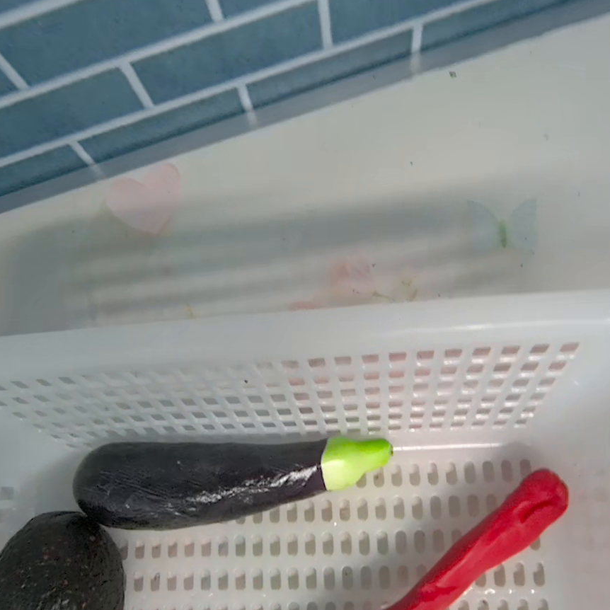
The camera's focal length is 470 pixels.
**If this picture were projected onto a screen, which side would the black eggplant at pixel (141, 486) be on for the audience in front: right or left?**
left

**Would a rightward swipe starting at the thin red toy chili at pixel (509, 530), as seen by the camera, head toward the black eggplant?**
no

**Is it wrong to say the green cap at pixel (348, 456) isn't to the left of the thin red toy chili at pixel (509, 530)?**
yes

